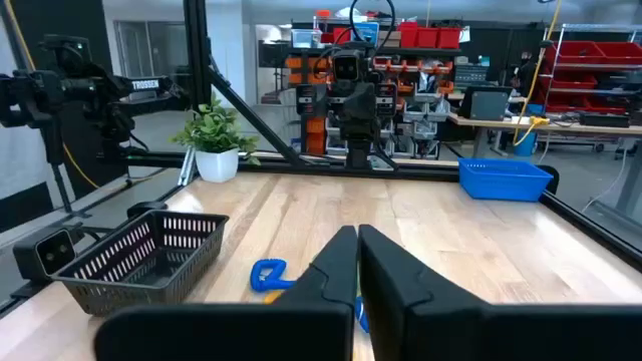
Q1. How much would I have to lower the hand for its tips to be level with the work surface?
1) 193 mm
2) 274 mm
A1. 1) 193 mm

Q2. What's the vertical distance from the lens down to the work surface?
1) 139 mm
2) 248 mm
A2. 2) 248 mm

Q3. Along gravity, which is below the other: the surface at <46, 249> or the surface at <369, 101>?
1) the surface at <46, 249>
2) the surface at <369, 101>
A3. 1) the surface at <46, 249>

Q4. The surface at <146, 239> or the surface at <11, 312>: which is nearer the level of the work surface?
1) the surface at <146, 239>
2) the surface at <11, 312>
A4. 2) the surface at <11, 312>

